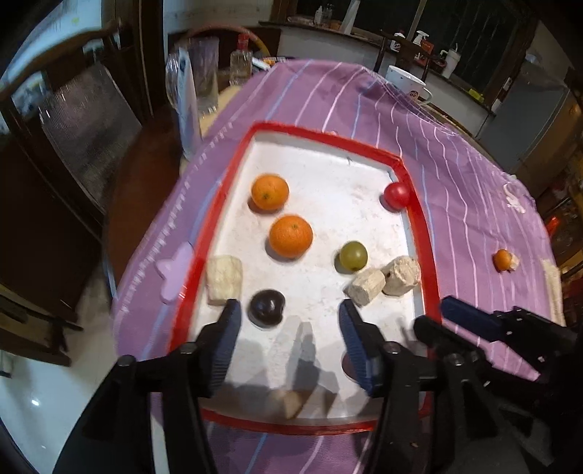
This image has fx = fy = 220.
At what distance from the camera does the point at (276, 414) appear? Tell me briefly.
The depth of the point at (276, 414) is 12.8 centimetres.
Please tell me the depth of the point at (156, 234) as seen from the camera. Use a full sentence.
Judging by eye, the point at (156, 234) is 20.7 centimetres from the camera.
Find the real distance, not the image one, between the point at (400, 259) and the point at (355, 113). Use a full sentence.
A straight line from the point at (400, 259) to the point at (355, 113) would be 27.6 centimetres long.
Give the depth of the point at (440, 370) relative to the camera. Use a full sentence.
The camera's distance to the point at (440, 370) comes out to 6.0 centimetres.
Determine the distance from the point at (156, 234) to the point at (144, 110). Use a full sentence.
A straight line from the point at (156, 234) to the point at (144, 110) would be 60.9 centimetres long.
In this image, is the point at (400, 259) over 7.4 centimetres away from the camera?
Yes.
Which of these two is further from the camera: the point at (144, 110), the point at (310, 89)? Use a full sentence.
Checking the point at (144, 110) against the point at (310, 89), the farther from the camera turns out to be the point at (144, 110).
